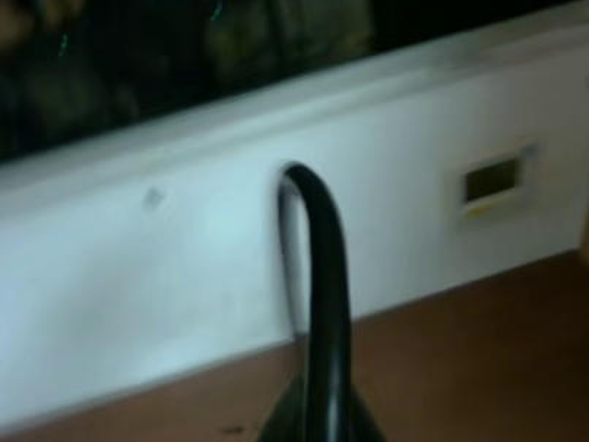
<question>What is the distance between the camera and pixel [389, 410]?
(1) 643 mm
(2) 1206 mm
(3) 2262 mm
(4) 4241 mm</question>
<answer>1</answer>
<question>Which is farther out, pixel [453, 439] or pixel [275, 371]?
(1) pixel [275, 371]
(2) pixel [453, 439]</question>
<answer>1</answer>
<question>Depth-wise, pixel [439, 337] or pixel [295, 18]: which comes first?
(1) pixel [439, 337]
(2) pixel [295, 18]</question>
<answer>2</answer>
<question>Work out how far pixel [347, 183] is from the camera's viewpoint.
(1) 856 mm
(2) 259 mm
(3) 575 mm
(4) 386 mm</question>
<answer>3</answer>
